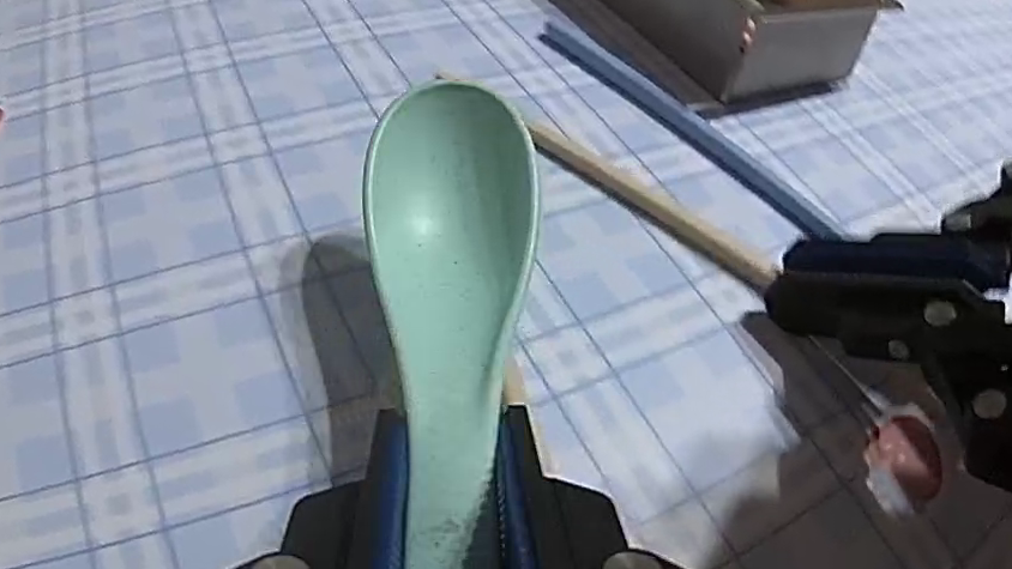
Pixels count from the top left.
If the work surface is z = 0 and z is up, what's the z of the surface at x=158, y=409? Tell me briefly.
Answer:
Its height is 0.0 cm.
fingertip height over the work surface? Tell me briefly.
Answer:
The tips are 1.7 cm up.
